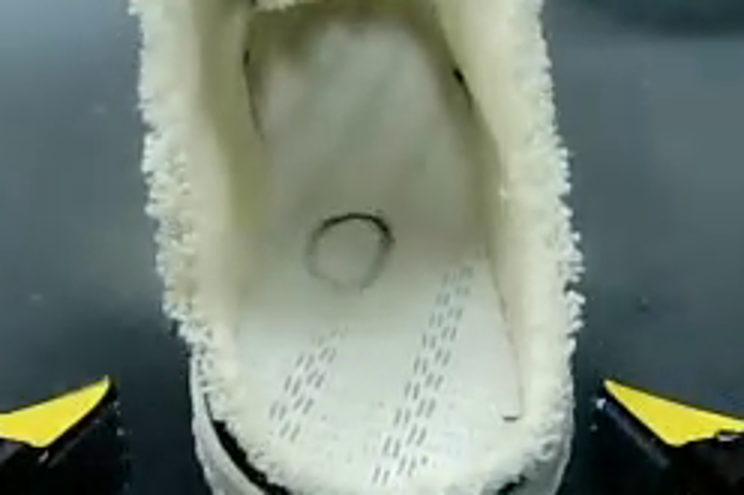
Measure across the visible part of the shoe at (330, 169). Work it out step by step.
Physical size ≈ 7.6 cm
Opposite edges: (152, 198), (555, 134)
Apparent size = sqrt((555 - 152)^2 + (198 - 134)^2) = 408 px
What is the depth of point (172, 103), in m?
0.116
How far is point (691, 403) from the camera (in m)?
0.134
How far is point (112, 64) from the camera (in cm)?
28.3
